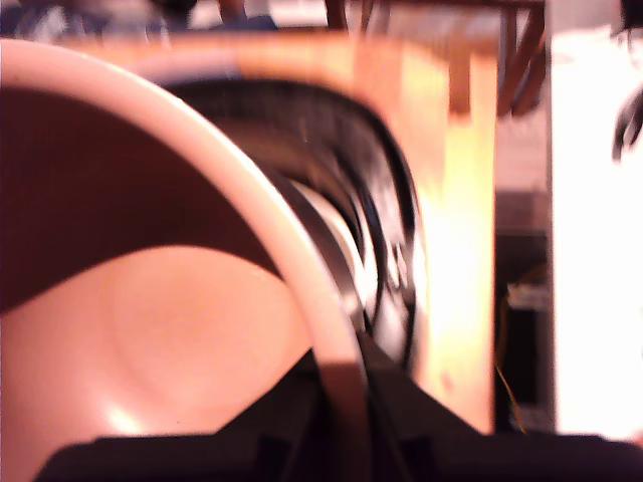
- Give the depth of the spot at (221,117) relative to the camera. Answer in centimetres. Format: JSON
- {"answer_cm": 27.6}
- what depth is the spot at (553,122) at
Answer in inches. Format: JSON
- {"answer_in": 14.8}
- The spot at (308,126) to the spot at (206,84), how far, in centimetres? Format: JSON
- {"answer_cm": 7.1}
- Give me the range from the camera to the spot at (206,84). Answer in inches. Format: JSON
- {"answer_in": 10.9}
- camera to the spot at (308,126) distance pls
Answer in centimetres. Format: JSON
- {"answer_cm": 25.8}
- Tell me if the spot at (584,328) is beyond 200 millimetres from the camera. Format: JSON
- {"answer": true}
